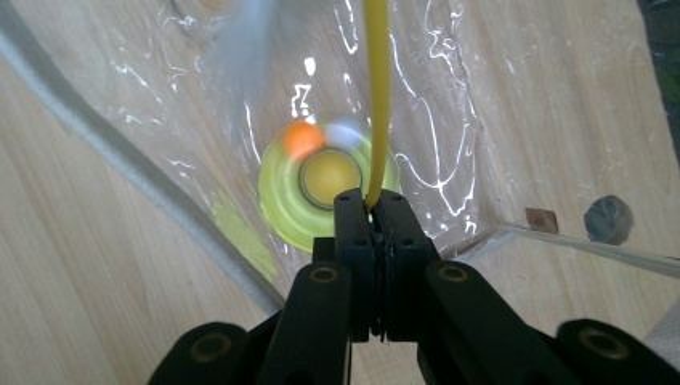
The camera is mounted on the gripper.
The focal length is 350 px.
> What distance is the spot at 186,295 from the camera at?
10.5 inches.
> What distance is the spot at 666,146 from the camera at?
12.7 inches.
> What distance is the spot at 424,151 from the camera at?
11.3 inches.
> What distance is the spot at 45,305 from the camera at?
10.0 inches.
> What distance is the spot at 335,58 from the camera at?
10.6 inches.
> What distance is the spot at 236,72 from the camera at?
10.3 inches.
